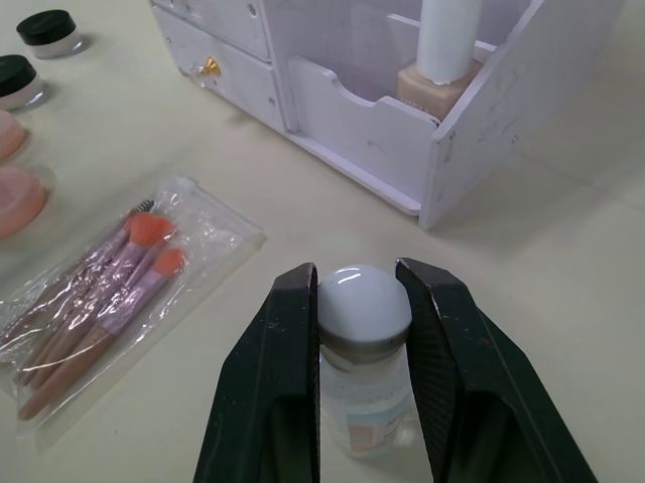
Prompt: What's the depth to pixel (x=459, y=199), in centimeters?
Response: 23.0 centimeters

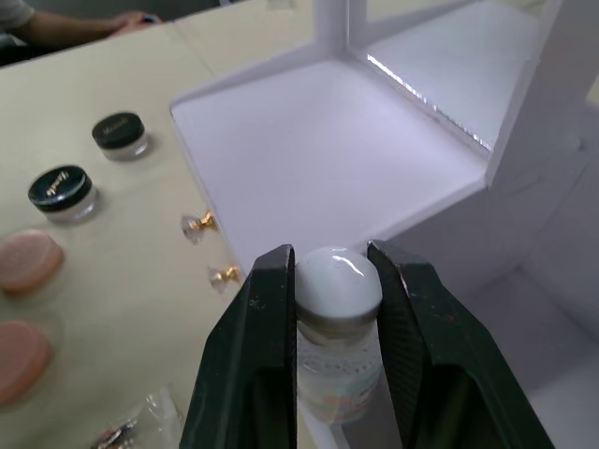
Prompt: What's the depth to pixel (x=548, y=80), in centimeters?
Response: 11.8 centimeters

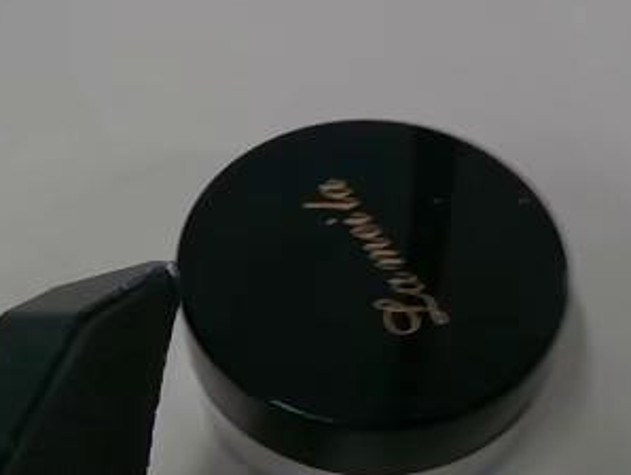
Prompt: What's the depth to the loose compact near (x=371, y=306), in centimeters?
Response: 9.3 centimeters

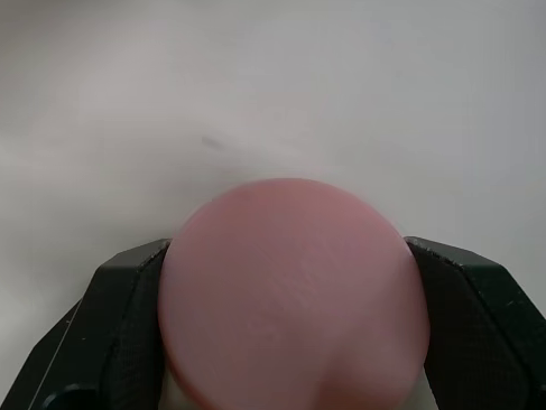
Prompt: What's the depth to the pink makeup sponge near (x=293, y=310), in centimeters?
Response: 7.7 centimeters

